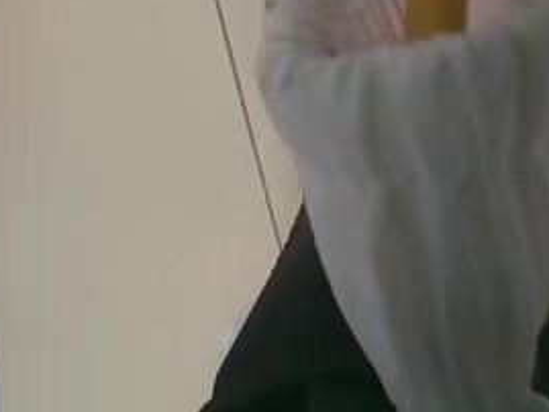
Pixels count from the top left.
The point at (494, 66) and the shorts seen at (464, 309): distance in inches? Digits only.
0.8
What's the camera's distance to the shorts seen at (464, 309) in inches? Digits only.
2.6
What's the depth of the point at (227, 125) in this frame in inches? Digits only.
11.7
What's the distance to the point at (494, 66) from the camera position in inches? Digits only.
2.5
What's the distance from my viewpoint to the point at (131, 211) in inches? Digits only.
13.3
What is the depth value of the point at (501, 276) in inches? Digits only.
2.6
